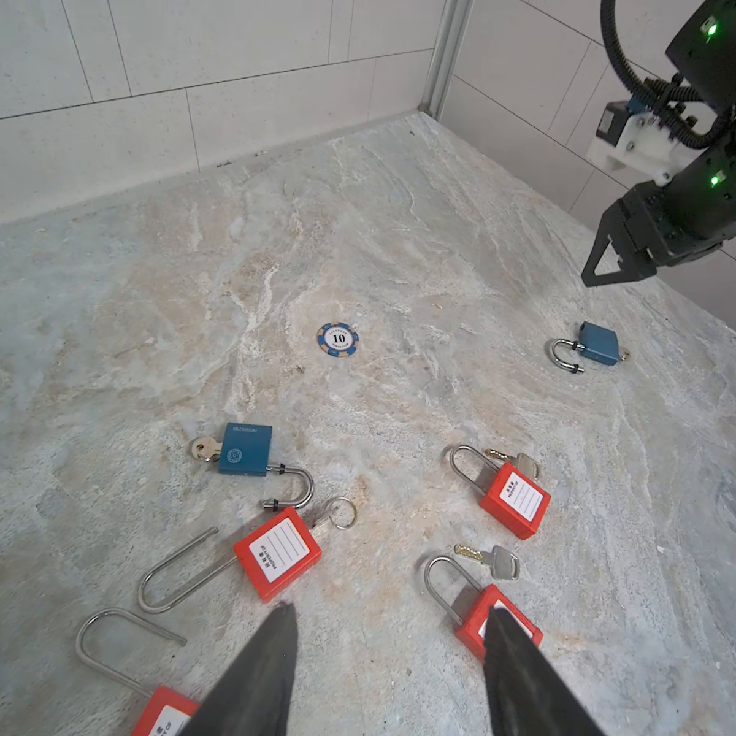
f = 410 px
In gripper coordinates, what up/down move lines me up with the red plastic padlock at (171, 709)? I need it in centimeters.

The up/down move of the end effector in its own frame that lines it up with the red plastic padlock at (171, 709) is 15.1 centimeters down.

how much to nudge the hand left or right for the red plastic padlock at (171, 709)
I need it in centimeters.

Probably 11.4 centimeters left.

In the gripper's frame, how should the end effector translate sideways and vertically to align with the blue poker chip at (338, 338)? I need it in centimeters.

To line the gripper up with the blue poker chip at (338, 338) in its own frame, it should move 4.6 centimeters left and 5.1 centimeters down.

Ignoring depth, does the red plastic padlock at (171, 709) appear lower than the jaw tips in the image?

Yes.

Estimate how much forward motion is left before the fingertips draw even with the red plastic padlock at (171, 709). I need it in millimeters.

About 64 millimeters.

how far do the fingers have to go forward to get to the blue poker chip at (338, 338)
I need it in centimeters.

The blue poker chip at (338, 338) is 32.0 centimeters ahead.

